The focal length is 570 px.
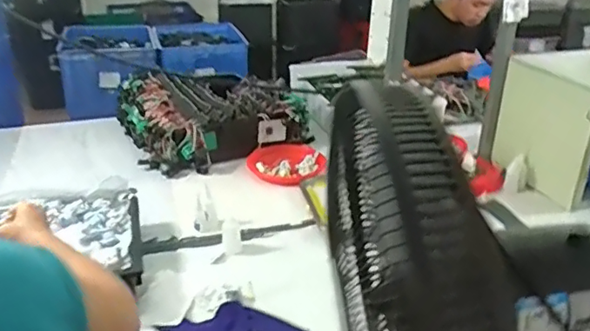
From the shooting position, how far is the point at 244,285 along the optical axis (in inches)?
40.74

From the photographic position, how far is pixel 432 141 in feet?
1.392

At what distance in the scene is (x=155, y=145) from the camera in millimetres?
1485

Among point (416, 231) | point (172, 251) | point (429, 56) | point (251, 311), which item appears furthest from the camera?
point (429, 56)

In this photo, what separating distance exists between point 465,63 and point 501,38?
2.952ft

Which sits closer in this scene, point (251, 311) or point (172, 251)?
point (251, 311)

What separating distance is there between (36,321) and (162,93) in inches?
47.28

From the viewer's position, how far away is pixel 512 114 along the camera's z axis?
152.4 centimetres

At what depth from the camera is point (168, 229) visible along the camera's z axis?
1.259 metres

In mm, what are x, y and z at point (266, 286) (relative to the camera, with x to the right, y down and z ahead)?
(-53, 225, 1065)

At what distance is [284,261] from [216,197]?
38.4cm

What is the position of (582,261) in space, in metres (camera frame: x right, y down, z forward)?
(0.263, 0.088, 0.529)

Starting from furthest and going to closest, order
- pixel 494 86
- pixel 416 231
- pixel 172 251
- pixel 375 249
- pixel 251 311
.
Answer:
pixel 494 86
pixel 172 251
pixel 251 311
pixel 375 249
pixel 416 231

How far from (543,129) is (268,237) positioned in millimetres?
815

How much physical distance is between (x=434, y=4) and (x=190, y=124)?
140.5cm

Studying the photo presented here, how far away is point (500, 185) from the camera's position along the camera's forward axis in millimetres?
1507

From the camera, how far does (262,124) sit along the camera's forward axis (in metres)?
1.551

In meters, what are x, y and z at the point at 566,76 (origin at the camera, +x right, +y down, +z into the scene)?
(0.691, -0.228, 1.466)

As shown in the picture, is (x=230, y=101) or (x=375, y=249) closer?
(x=375, y=249)

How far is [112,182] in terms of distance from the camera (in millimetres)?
1184

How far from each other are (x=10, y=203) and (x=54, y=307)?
0.802m

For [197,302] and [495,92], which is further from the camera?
[495,92]

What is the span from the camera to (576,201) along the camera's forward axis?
52.17 inches
